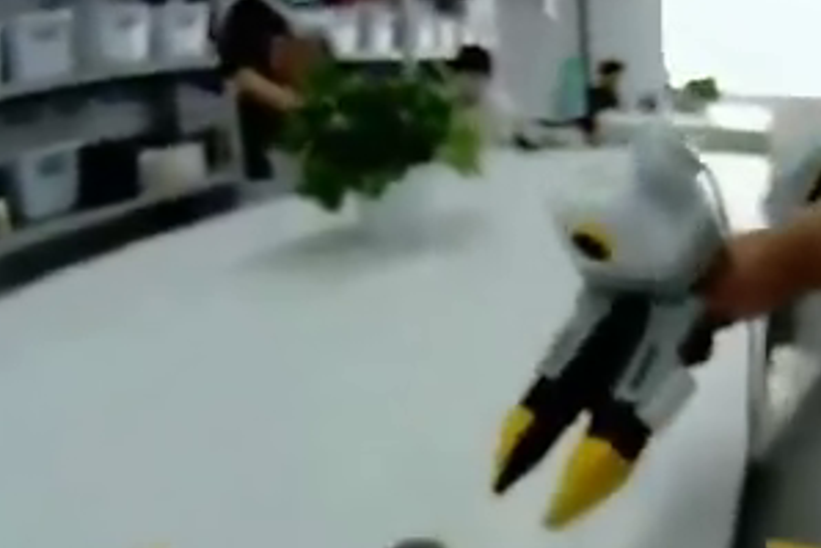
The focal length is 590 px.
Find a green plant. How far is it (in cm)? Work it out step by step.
Pixel: (359, 133)
Edges: (288, 148), (456, 104)
Apparent size = √((456 − 288)² + (148 − 104)²) = 174 px
Actual size ≈ 28.2 cm
Distance from the camera = focal length × actual size / apparent size = 590 × 28.2 / 174 = 95.6 cm
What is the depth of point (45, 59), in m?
1.640
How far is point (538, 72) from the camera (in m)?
5.190
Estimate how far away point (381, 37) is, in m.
3.574
